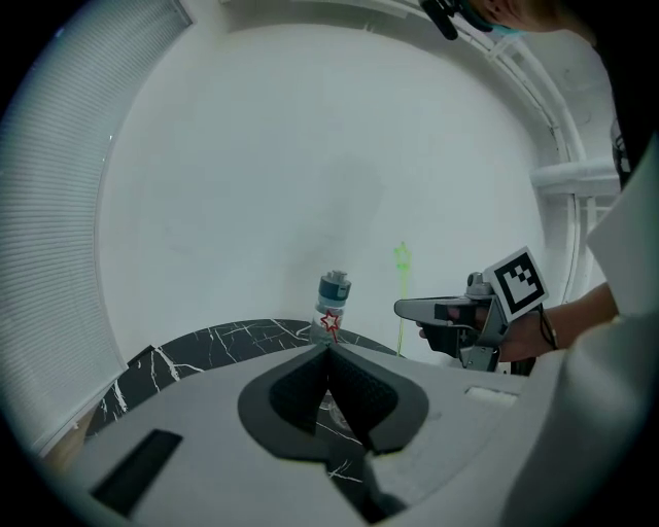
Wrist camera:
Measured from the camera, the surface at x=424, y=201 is 63.3 cm away.
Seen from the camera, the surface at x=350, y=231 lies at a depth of 63.4 cm.
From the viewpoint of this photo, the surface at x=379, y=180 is 61.2 cm away.
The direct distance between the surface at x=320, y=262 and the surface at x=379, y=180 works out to 44.1 cm.
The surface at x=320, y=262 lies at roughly 64.1 cm from the camera.
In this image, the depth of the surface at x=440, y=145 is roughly 59.3 cm.
